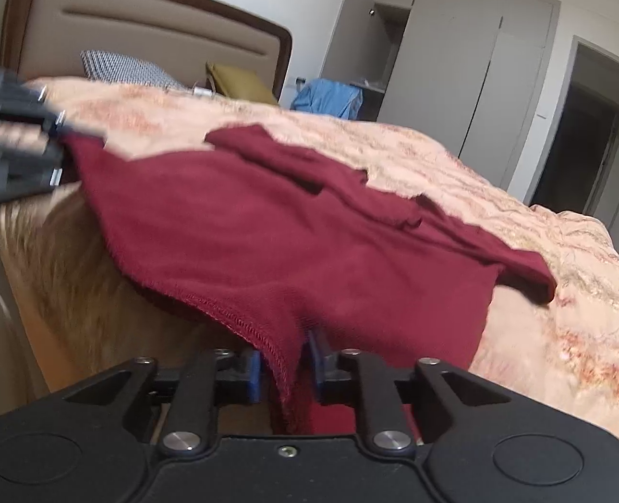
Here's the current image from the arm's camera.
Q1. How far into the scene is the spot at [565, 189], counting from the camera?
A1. About 3.51 m.

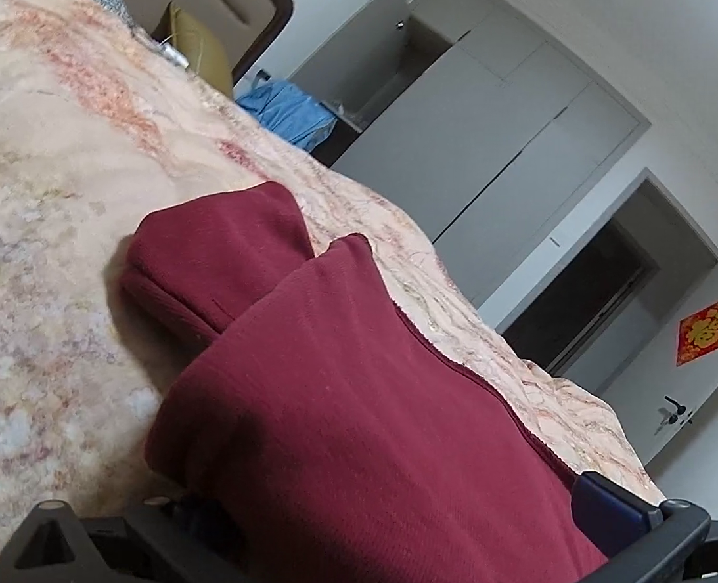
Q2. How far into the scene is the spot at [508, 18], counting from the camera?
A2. About 2.93 m.

